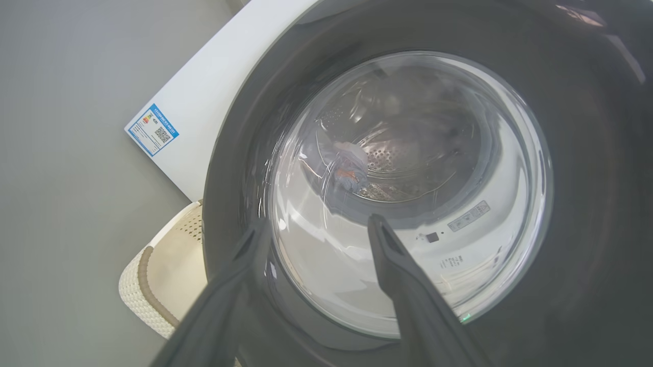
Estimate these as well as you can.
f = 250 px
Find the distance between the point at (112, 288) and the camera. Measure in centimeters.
40.1 cm from the camera.
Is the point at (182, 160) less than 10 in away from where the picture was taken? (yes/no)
No
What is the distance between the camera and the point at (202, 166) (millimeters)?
Its depth is about 498 mm.
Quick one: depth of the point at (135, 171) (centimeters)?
Roughly 50.3 cm.
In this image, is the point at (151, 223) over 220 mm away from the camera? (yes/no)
Yes
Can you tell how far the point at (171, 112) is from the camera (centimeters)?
Maybe 44.4 cm.
